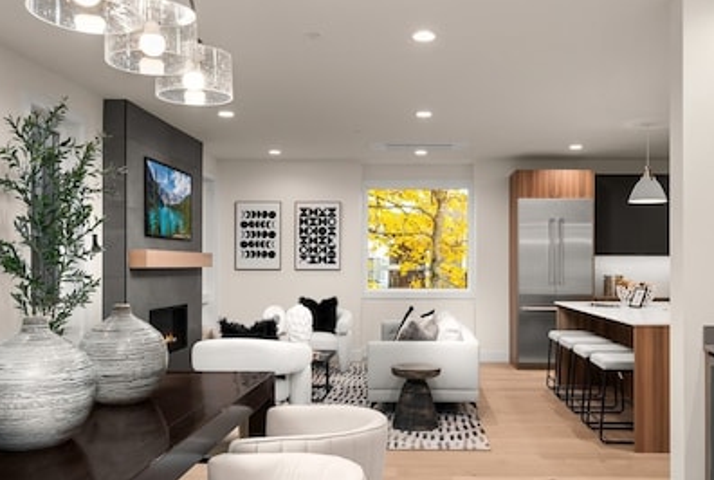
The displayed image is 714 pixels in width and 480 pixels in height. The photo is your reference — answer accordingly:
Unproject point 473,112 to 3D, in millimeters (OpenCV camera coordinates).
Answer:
(1033, -1132, 6183)

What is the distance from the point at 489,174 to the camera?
29.3ft

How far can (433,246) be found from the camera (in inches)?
358

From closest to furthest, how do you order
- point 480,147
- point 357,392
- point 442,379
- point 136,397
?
point 136,397 → point 442,379 → point 357,392 → point 480,147

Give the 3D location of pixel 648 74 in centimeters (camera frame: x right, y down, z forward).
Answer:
(206, -117, 495)

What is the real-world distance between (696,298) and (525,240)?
496 cm

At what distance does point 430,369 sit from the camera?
5226mm

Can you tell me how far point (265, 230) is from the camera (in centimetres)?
900

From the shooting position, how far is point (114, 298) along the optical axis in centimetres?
560

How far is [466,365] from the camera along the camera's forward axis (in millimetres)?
5524

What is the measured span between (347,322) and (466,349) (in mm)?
2558

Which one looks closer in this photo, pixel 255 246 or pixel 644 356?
pixel 644 356

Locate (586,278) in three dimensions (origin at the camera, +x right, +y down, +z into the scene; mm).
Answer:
(2715, 456, 8250)

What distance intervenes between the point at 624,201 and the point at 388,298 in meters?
3.13

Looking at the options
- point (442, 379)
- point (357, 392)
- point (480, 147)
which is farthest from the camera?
point (480, 147)

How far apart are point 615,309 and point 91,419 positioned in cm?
503

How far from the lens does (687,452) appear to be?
3379mm

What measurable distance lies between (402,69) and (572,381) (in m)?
3.47

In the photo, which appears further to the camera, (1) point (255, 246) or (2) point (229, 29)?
(1) point (255, 246)

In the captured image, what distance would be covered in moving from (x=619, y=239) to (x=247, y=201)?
4.66 meters

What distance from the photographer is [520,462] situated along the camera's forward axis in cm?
437

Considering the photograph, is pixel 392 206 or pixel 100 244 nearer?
pixel 100 244

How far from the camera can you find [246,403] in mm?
2515
